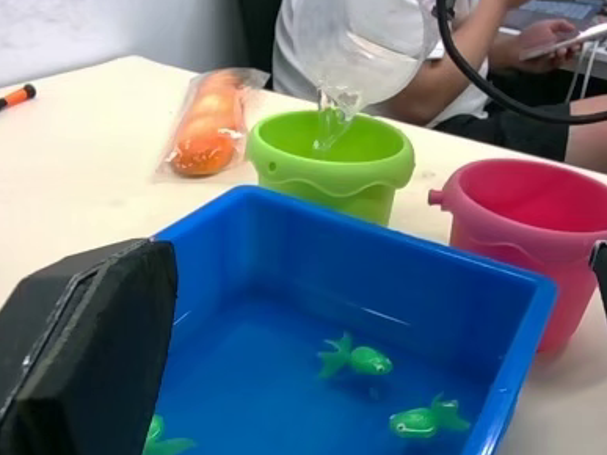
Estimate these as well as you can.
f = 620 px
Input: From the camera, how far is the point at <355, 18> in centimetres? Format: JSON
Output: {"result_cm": 40.4}
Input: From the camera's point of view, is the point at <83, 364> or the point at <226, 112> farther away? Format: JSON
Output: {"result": "point at <226, 112>"}
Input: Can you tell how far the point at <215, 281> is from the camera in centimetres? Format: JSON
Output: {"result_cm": 34.9}
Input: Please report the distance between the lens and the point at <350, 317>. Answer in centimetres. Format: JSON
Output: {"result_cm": 34.6}
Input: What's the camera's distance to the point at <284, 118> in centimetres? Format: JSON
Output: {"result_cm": 43.7}
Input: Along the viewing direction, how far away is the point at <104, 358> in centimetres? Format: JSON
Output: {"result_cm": 6.7}
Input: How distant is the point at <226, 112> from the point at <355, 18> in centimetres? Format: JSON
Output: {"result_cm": 23.9}
